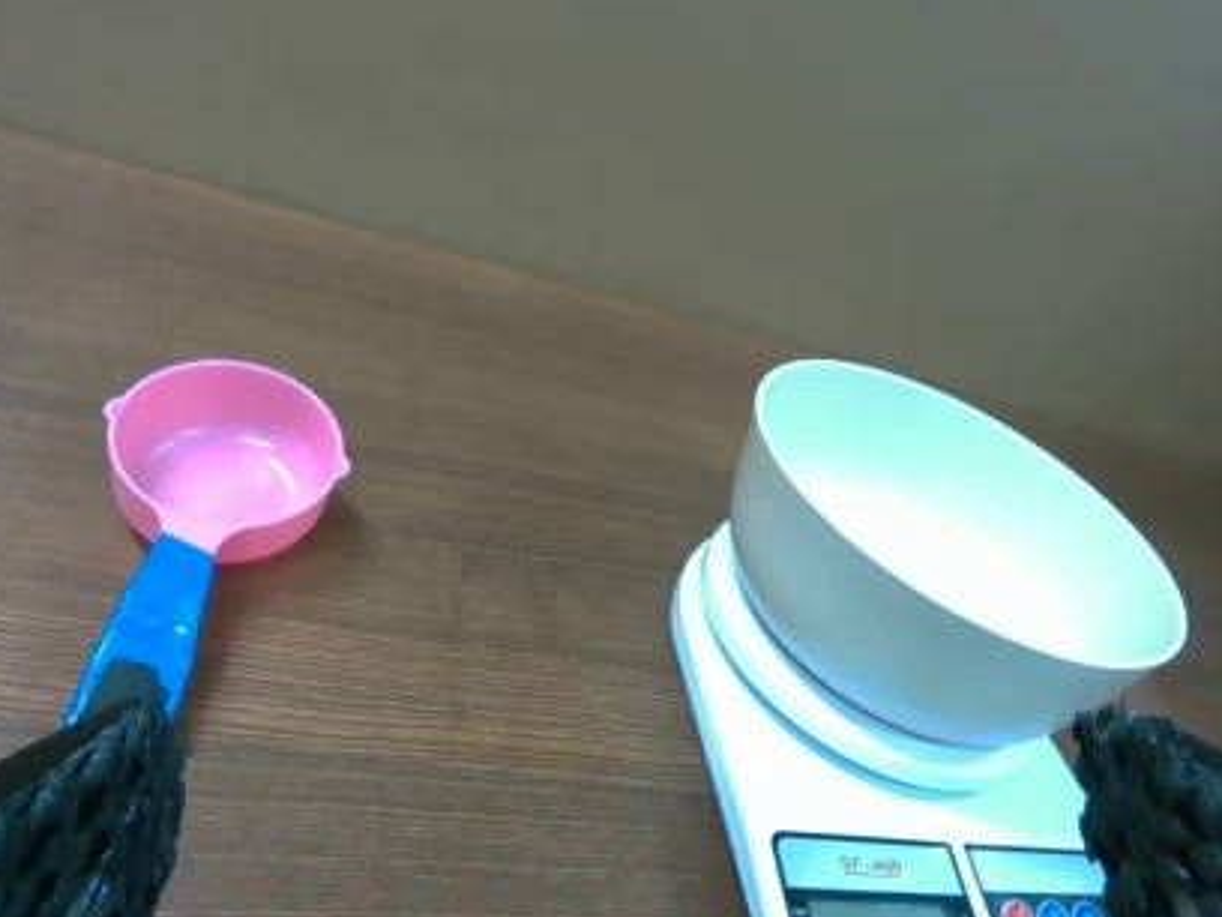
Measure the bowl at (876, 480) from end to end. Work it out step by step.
Real size ≈ 13.4 cm
Edge pixels: (743, 455), (1131, 682)
Size in pixels = √((1131 − 743)² + (682 − 455)²) = 450 px
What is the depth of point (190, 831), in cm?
24.6
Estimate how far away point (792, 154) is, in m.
0.618
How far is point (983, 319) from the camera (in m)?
0.711
